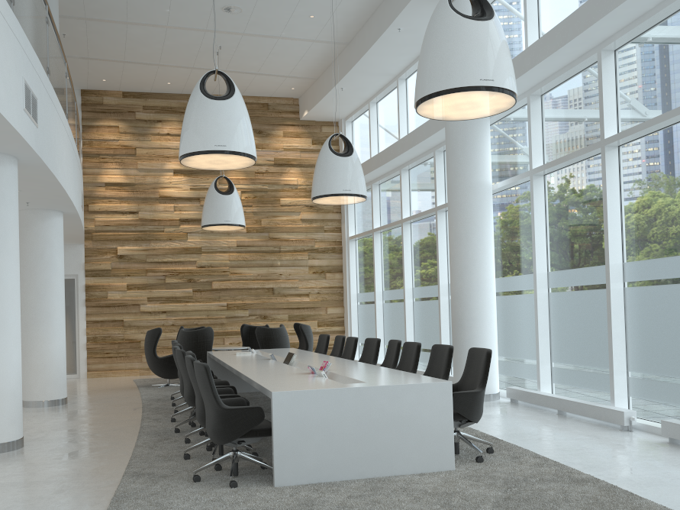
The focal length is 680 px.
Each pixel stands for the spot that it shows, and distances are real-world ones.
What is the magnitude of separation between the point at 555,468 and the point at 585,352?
10.6ft

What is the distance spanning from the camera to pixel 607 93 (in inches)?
308

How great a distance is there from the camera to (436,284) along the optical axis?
41.8ft

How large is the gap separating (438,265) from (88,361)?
8.49 meters

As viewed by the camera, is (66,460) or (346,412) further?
(66,460)

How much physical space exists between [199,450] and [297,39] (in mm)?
9273

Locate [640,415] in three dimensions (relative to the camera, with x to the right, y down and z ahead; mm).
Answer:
(3284, 1755, 7344)

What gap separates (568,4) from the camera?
28.9 ft

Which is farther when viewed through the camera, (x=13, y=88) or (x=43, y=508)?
(x=13, y=88)

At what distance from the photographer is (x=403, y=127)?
14034 mm

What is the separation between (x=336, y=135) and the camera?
35.3 feet

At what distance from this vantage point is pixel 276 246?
16645 millimetres

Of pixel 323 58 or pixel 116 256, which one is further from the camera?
pixel 116 256

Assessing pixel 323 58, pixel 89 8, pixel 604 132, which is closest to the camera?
pixel 604 132

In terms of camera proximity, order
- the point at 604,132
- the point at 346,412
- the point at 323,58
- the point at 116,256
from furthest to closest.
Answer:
the point at 116,256, the point at 323,58, the point at 604,132, the point at 346,412

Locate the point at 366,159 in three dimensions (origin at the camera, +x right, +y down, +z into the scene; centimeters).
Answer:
(63, -223, 1618)

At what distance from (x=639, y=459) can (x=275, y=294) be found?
1161 centimetres

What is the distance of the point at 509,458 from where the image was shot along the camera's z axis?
583cm

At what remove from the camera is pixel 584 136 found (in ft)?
27.7

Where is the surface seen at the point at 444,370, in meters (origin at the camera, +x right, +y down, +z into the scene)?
(1.04, 1.15, 6.70)

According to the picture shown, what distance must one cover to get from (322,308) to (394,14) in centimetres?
759

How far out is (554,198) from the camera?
9.08 meters

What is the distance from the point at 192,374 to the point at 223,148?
8.51 ft
